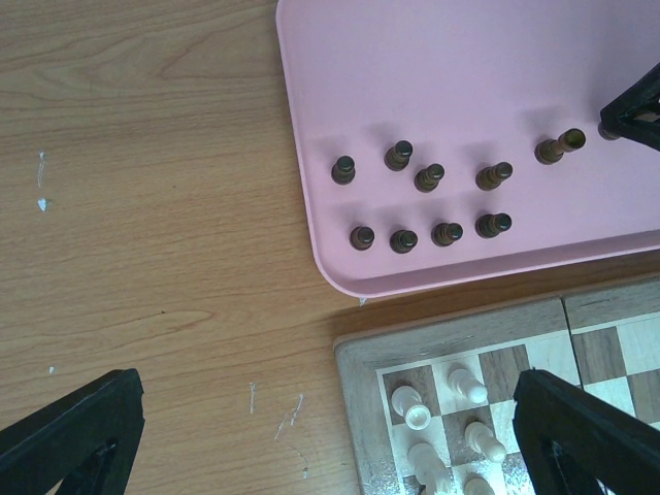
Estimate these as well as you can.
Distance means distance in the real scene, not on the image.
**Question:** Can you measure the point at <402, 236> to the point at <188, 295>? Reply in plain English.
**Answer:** 14.2 cm

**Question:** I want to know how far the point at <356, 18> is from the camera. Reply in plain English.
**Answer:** It's 27.6 cm away.

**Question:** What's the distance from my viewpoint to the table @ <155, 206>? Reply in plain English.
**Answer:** It's 26.4 cm away.

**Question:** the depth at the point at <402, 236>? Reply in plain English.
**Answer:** 25.0 cm, roughly.

